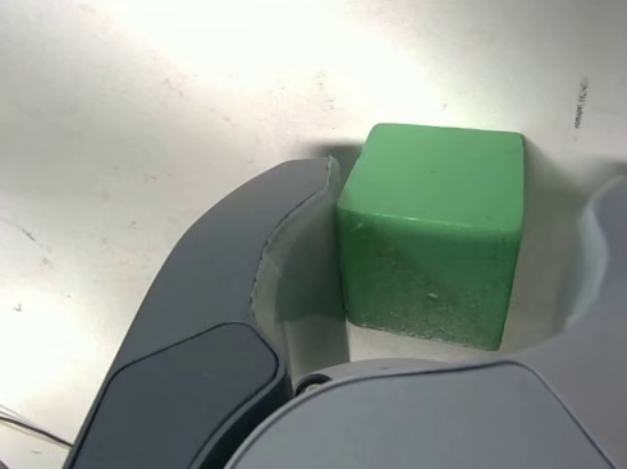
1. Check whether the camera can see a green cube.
Yes.
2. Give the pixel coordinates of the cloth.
No cloth in view, so I can't say.
